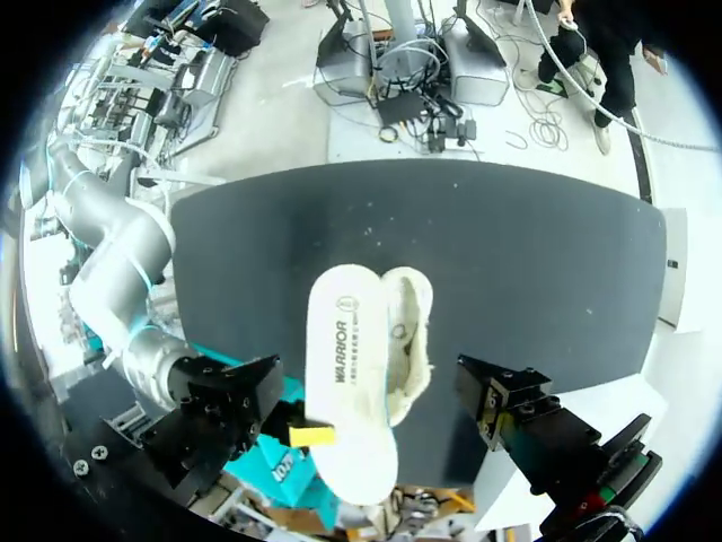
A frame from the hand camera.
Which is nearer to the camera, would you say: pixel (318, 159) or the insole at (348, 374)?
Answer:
insole at (348, 374)
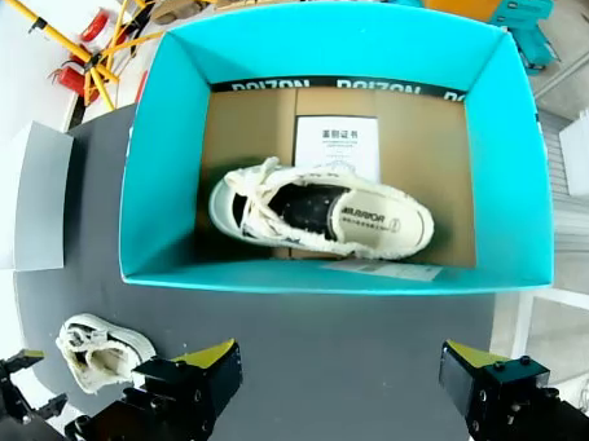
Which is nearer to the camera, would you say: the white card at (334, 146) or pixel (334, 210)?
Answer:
pixel (334, 210)
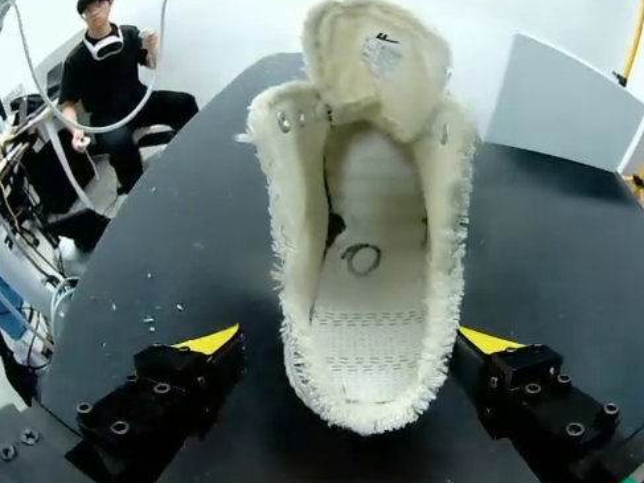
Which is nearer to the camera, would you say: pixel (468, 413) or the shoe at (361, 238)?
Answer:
pixel (468, 413)
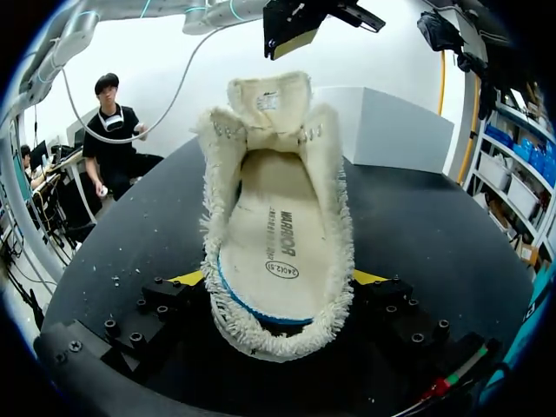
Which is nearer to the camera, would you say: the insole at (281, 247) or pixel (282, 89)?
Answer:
insole at (281, 247)
